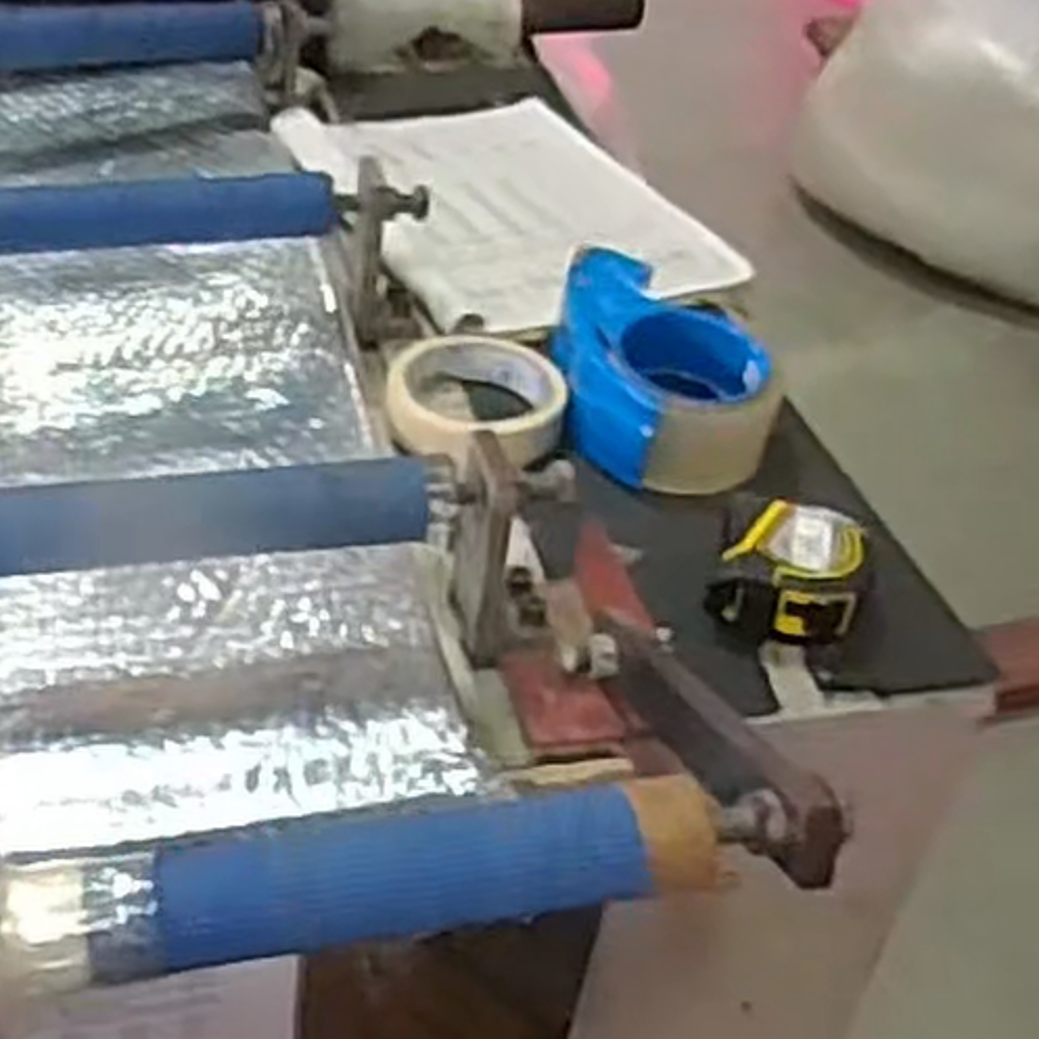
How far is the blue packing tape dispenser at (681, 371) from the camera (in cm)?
78.8
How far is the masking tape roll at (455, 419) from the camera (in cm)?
80.6
